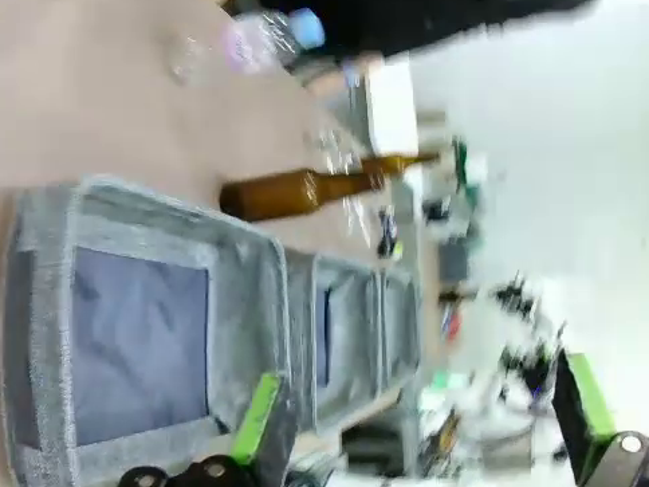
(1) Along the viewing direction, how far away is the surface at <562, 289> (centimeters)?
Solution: Around 315 centimeters.
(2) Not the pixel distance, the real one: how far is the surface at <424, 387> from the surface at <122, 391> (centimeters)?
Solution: Around 192 centimeters.
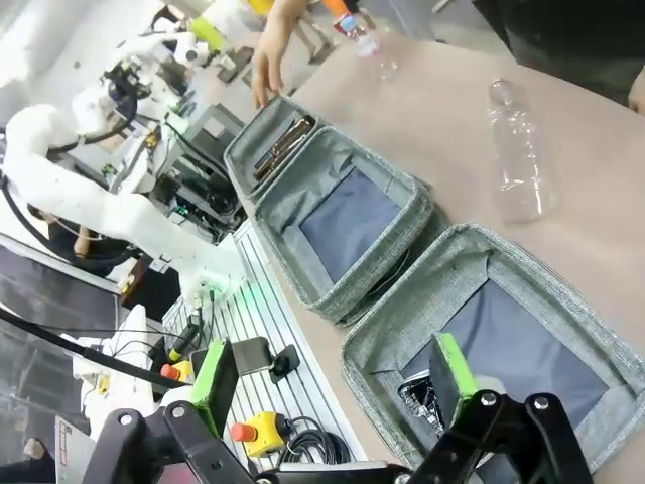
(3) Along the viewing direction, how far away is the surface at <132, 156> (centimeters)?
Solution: Around 271 centimeters.
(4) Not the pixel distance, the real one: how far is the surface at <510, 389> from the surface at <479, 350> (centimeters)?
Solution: Around 6 centimeters.
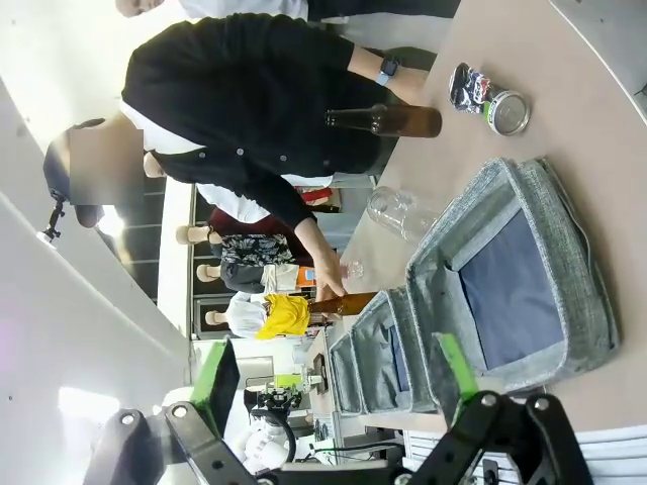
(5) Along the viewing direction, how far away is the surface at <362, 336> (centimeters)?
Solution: Around 86 centimeters.
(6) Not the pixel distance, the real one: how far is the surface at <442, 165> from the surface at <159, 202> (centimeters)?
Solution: Around 472 centimeters.
